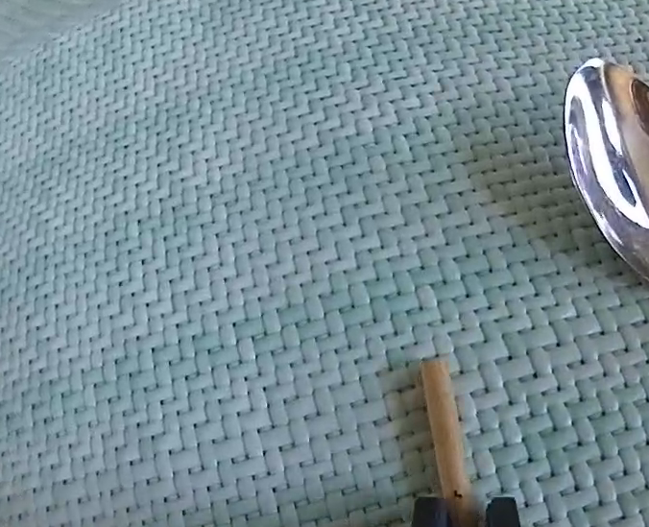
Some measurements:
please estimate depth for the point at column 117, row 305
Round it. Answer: Around 0.16 m.
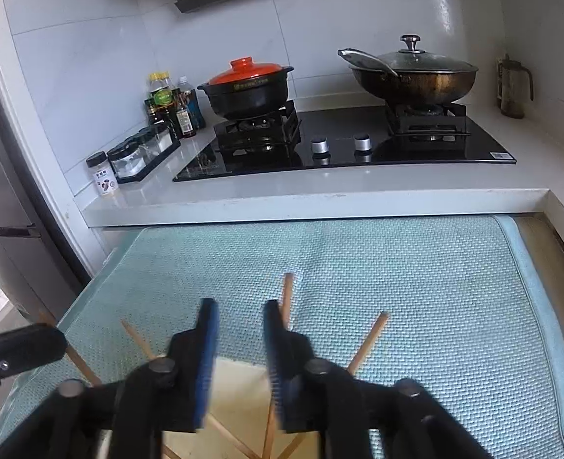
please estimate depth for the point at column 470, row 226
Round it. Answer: Around 0.43 m.
